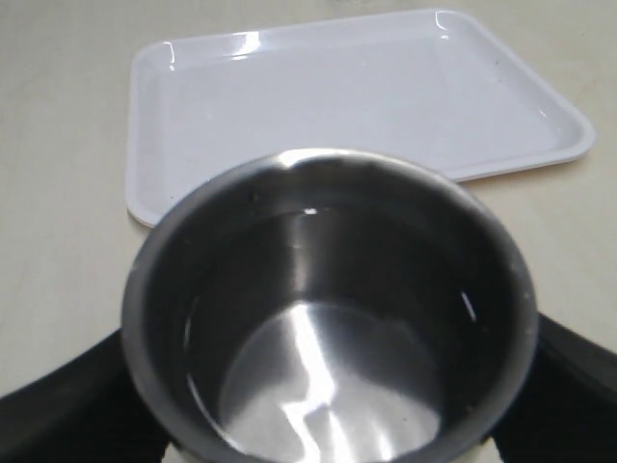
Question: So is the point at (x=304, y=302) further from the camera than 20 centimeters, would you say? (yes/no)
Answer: no

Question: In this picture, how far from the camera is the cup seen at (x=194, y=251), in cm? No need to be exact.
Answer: 10

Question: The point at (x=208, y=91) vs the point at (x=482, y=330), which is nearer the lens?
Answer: point at (x=482, y=330)

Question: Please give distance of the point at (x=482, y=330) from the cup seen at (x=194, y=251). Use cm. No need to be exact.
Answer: 6

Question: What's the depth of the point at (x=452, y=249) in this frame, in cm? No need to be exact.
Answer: 10

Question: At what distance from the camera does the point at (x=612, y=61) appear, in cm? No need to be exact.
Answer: 36

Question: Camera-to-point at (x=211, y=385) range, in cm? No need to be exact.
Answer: 11

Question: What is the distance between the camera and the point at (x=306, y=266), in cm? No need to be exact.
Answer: 12

